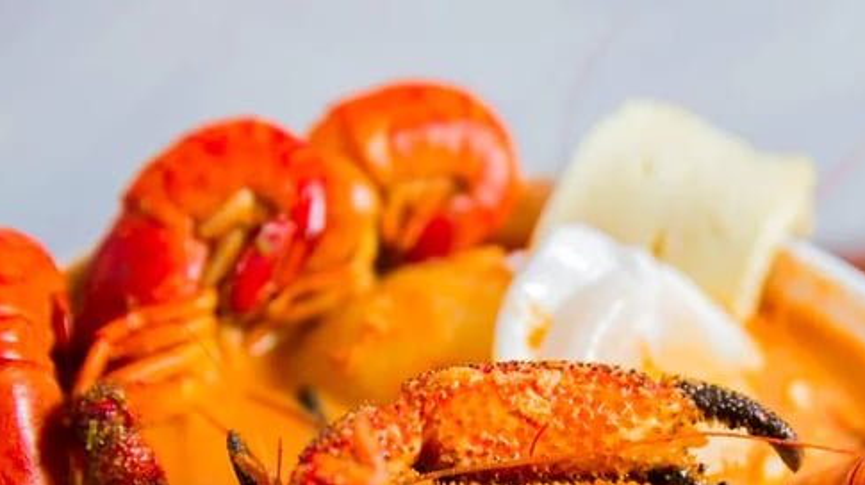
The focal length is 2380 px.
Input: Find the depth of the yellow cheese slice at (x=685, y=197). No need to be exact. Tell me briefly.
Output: Looking through the camera, the yellow cheese slice at (x=685, y=197) is about 0.52 m away.
